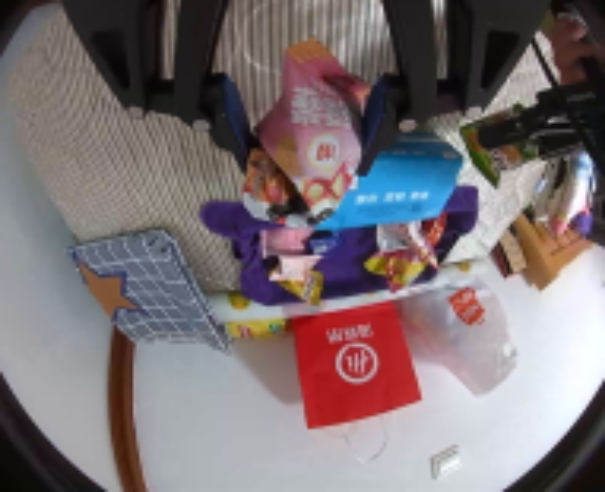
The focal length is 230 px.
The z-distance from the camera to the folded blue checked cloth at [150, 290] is 13.2 inches.
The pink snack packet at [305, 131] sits 3.0 inches from the camera.
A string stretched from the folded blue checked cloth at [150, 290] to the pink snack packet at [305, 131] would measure 15.9 inches.
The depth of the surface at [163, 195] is 9.5 inches.
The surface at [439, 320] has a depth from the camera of 16.2 inches.
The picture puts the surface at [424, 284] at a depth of 16.8 inches.
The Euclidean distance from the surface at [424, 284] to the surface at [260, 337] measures 15.8 inches.
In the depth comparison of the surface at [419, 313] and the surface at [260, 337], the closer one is the surface at [419, 313].
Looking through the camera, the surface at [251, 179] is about 3.7 inches away.
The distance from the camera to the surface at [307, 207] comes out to 3.7 inches.
